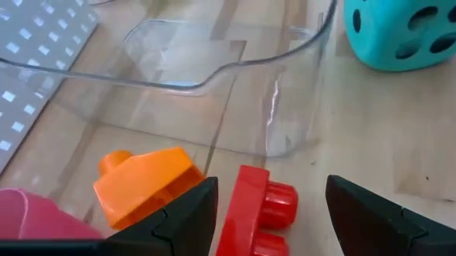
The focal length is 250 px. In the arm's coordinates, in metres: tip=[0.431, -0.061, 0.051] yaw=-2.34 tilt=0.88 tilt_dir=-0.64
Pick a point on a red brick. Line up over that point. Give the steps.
Red brick: pixel (252, 221)
Spot straight below the gripper: (279, 210)
Gap right in the image: about -0.015 m
Gap up in the image: about -0.008 m
Image right, in the arm's axes = (cos(yaw), sin(yaw)) = (cos(-2.34), sin(-2.34)) = (-0.696, -0.718)
Image up, in the arm's axes = (-sin(yaw), cos(yaw)) = (0.718, -0.696)
Move = gap right * image right + gap up * image up = -0.015 * (-0.696, -0.718) + (-0.008) * (0.718, -0.696) = (0.005, 0.016) m
Target = tip + move = (0.431, -0.061) + (0.005, 0.016) = (0.436, -0.045) m
Distance to move = sqrt(0.005^2 + 0.016^2) = 0.017 m
Lined up already (within 0.02 m)? 0.017 < 0.02, so yes
